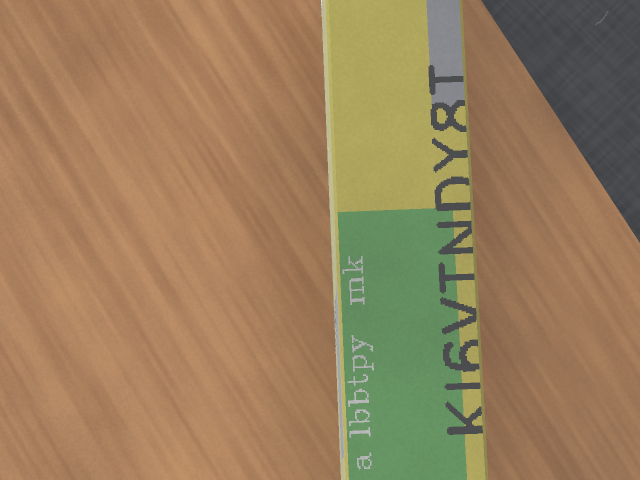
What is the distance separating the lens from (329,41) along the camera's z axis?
0.399 metres

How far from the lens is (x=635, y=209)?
0.488 m

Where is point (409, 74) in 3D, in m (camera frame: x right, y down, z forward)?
(0.022, -0.041, 0.398)

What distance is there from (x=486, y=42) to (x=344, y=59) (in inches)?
4.19

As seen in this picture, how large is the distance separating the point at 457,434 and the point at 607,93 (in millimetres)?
153

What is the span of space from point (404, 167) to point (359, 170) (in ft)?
0.037

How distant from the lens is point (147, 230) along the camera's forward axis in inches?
19.09

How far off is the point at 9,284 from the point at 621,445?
191 millimetres

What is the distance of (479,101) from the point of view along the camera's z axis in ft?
1.610

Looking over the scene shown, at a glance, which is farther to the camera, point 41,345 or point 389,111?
point 41,345

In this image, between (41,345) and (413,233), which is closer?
(413,233)

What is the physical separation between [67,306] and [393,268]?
13.2 cm

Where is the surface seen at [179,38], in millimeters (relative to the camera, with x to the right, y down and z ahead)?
(-44, -63, 494)

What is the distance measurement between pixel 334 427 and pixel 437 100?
123 mm

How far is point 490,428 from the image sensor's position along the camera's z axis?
47.6 centimetres

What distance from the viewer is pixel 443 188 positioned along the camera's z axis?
394mm

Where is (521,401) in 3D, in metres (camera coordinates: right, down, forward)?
(0.060, 0.048, 0.477)

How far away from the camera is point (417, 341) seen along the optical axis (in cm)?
38.8

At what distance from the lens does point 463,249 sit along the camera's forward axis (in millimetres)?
391

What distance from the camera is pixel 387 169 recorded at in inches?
15.53
